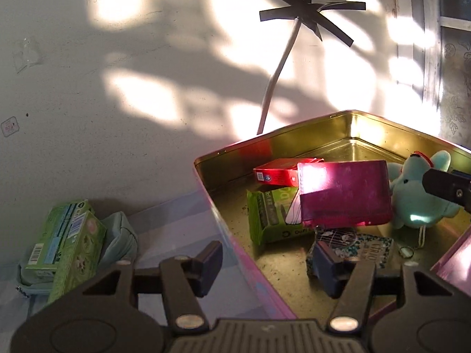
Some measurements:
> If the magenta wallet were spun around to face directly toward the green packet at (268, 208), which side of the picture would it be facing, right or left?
left
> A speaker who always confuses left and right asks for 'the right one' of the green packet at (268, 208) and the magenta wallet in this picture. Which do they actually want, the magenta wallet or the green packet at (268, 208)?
the green packet
